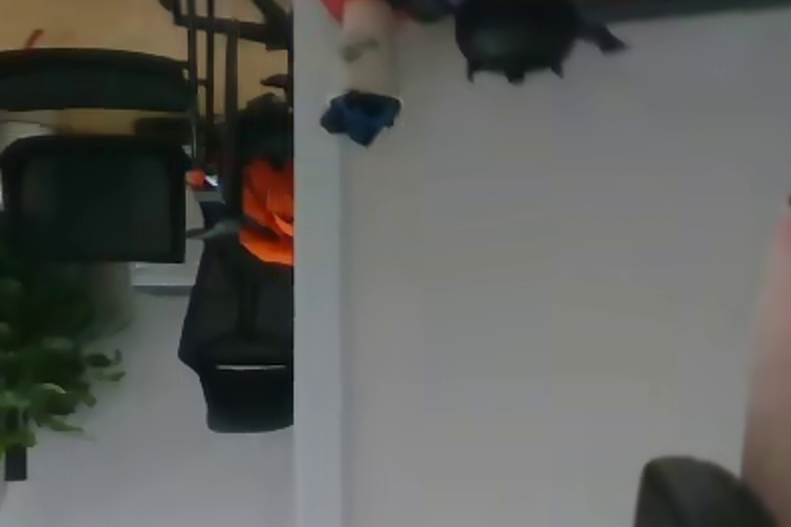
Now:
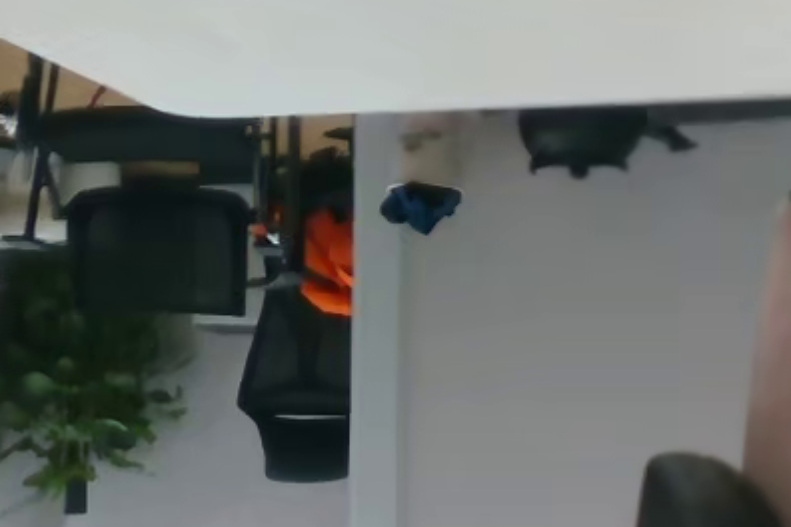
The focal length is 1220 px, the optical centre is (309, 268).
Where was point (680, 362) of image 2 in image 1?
[615, 262]
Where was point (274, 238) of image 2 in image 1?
[213, 180]
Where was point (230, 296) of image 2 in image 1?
[169, 245]
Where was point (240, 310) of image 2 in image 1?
[180, 259]
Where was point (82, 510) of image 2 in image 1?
[22, 477]
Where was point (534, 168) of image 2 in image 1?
[472, 74]
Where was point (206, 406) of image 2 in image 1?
[145, 368]
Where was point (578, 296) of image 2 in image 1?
[516, 202]
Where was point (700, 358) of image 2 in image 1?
[634, 257]
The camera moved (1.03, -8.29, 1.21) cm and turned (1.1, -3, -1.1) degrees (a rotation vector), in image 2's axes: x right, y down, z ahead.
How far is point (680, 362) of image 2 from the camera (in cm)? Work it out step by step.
Match in image 1: (615, 262)
Lens distortion: small
Corrected for the turn = (615, 262) rotated by (-1.1, 3, 1.1) degrees = (684, 292)
Shift in y = 292 − 362 = -70 px
Pixels from centre = 292 − 268 = 24 px
Depth = (focal length × move down − pixels from centre × move ahead) ÷ shift = (1220 × (-8.29) − 24 × 1.21) ÷ (-70) = (-10113.8 − 29.04) ÷ (-70) = -10142.84 ÷ (-70) = 144.9 cm
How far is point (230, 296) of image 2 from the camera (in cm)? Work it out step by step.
Match in image 1: (169, 245)
Lens distortion: small
Corrected for the turn = (169, 245) rotated by (-1.1, 3, 1.1) degrees = (234, 266)
Shift in y = 266 − 296 = -30 px
Pixels from centre = 266 − 268 = -2 px
Depth = (focal length × move down − pixels from centre × move ahead) ÷ shift = (1220 × (-8.29) − (-2) × 1.21) ÷ (-30) = (-10113.8 − (-2.42)) ÷ (-30) = -10111.38 ÷ (-30) = 337.0 cm
